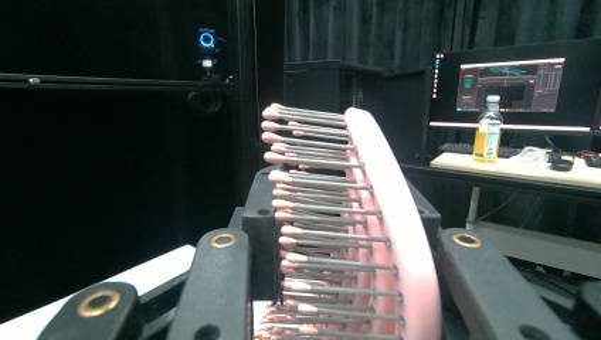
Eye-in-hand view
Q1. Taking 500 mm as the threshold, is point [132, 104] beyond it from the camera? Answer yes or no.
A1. yes

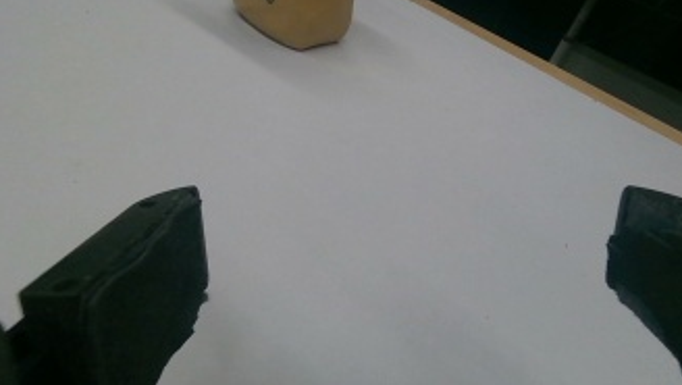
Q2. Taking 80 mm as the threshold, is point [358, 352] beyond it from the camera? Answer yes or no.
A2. yes

